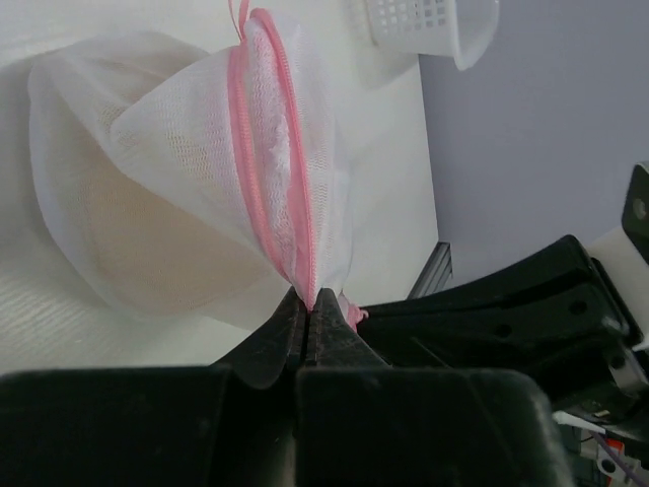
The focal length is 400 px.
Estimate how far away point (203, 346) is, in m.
0.275
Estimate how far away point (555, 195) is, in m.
0.658
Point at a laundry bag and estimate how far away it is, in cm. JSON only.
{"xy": [190, 166], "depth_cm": 13.5}
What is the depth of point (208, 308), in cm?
27.4
